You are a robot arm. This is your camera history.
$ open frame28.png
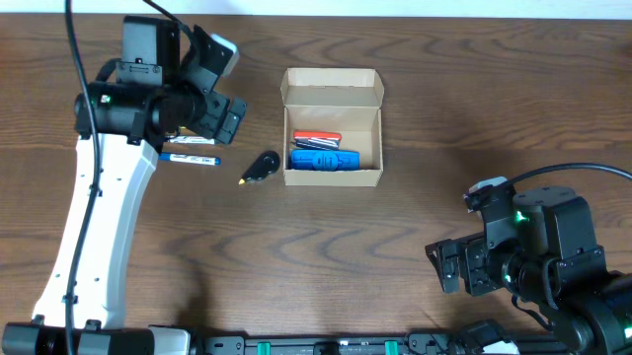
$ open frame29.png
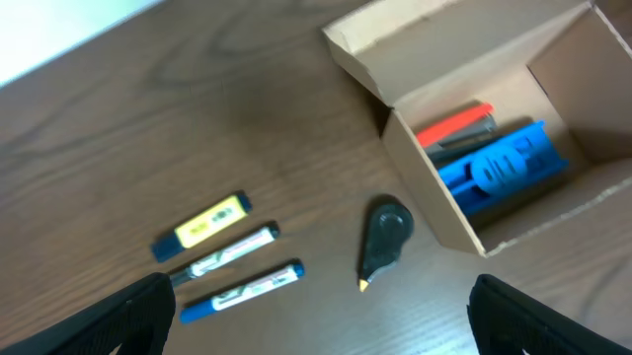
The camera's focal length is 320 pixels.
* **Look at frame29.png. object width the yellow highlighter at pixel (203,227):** 3 cm
